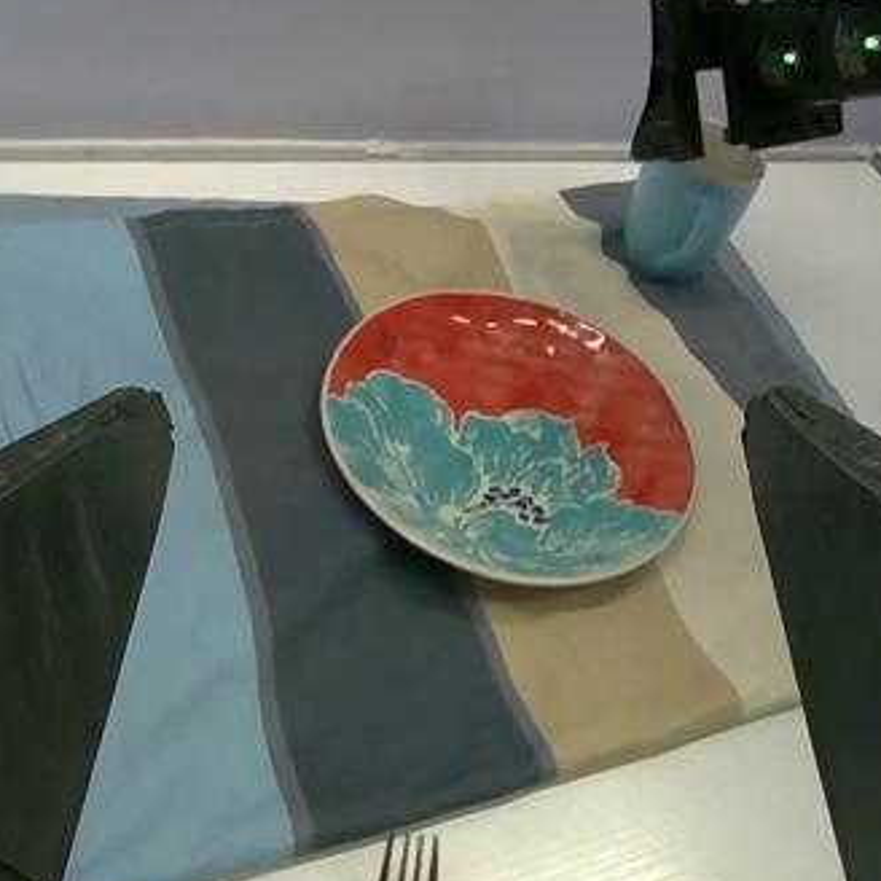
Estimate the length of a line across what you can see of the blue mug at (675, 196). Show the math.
Physical size ≈ 7.4 cm
Endpoints: (639, 172), (728, 232)
Size in the image = √((728 − 639)² + (232 − 172)²) = 107 px
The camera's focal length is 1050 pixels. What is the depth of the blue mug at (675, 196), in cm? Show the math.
Depth = focal length × physical size / size in the image = 1050 × 7.4 / 107 = 72.6 cm
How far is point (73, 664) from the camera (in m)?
0.12
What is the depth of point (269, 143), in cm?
77.1
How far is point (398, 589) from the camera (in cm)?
51.2
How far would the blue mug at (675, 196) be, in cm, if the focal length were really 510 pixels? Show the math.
Depth = focal length × physical size / size in the image = 510 × 7.4 / 107 = 35.3 cm
